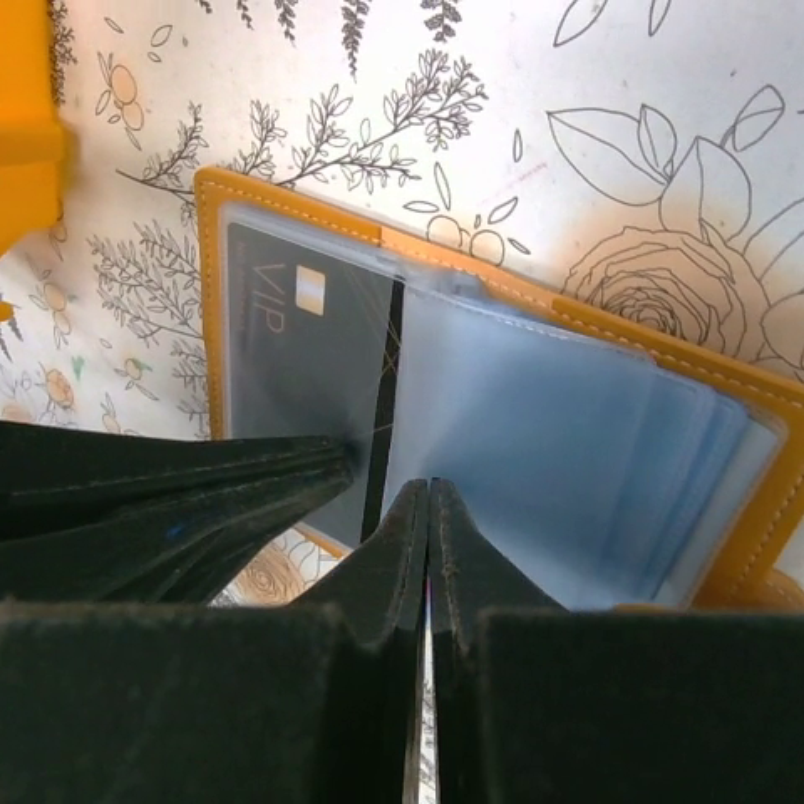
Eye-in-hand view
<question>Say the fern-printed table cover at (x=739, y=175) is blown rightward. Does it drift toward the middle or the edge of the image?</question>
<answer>the edge</answer>
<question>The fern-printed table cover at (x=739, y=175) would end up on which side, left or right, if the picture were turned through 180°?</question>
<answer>left</answer>
